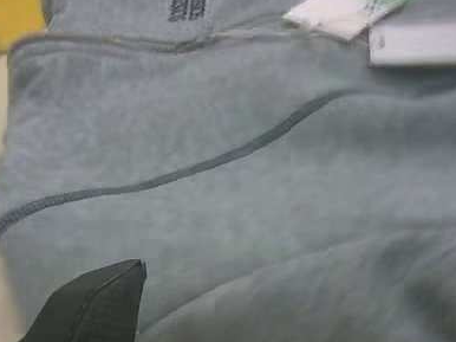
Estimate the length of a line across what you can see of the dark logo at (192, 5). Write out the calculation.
Real size ≈ 2.1 cm
Opposite edges: (170, 7), (206, 5)
Apparent size = √((206 - 170)² + (7 - 5)²) = 36 px
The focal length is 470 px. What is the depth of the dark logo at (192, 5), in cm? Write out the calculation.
Depth = focal length × real size / apparent size = 470 × 2.1 / 36 = 27.4 cm
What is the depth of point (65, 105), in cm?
23.3
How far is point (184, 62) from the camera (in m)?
0.233
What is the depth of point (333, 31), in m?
0.224
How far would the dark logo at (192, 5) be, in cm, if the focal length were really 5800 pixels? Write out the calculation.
Depth = focal length × real size / apparent size = 5800 × 2.1 / 36 = 338.3 cm
